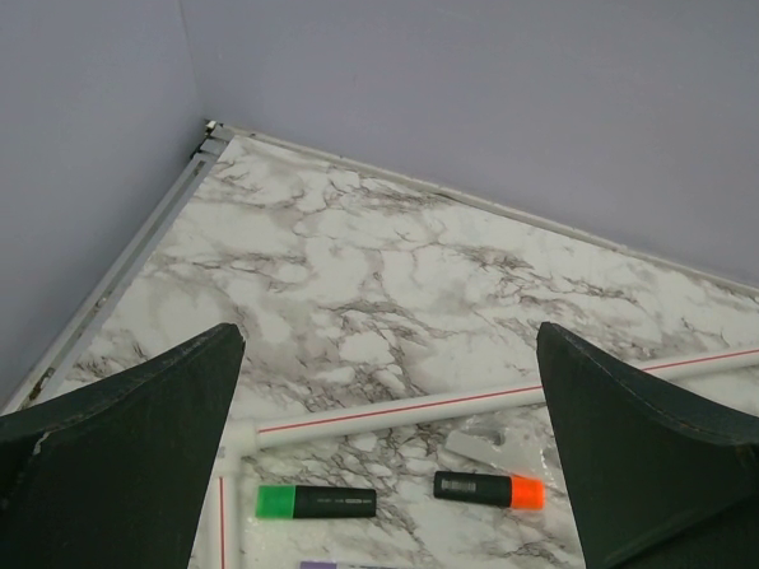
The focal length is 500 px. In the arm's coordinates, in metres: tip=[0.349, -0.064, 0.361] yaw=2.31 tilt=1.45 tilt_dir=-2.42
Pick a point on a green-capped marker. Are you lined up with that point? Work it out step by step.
Green-capped marker: pixel (316, 503)
Going straight down, the gripper lands at: (341, 505)
Offset right in the image ≈ -0.023 m
Offset up in the image ≈ 0.000 m
Image right, in the arm's axes = (cos(yaw), sin(yaw)) = (cos(2.31), sin(2.31)) = (-0.674, 0.739)
Image up, in the arm's axes = (-sin(yaw), cos(yaw)) = (-0.739, -0.674)
Move = offset right · image right + offset up · image up = -0.023 · (-0.674, 0.739) + 0.000 · (-0.739, -0.674) = (0.016, -0.017) m
New position = tip + move = (0.349, -0.064) + (0.016, -0.017) = (0.365, -0.081) m
Distance to move = √(0.016² + (-0.017)²) = 0.023 m
Lined up (within 0.02 m)? 0.023 ≥ 0.02, so no
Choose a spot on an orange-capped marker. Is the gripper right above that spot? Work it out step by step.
Orange-capped marker: pixel (489, 488)
Going straight down, the gripper lands at: (341, 505)
Offset right in the image ≈ 0.136 m
Offset up in the image ≈ 0.018 m
Image right, in the arm's axes = (cos(yaw), sin(yaw)) = (cos(2.31), sin(2.31)) = (-0.674, 0.739)
Image up, in the arm's axes = (-sin(yaw), cos(yaw)) = (-0.739, -0.674)
Move = offset right · image right + offset up · image up = 0.136 · (-0.674, 0.739) + 0.018 · (-0.739, -0.674) = (-0.105, 0.088) m
New position = tip + move = (0.349, -0.064) + (-0.105, 0.088) = (0.244, 0.024) m
Distance to move = √((-0.105)² + 0.088²) = 0.137 m
Lined up (within 0.02 m)? 0.137 ≥ 0.02, so no
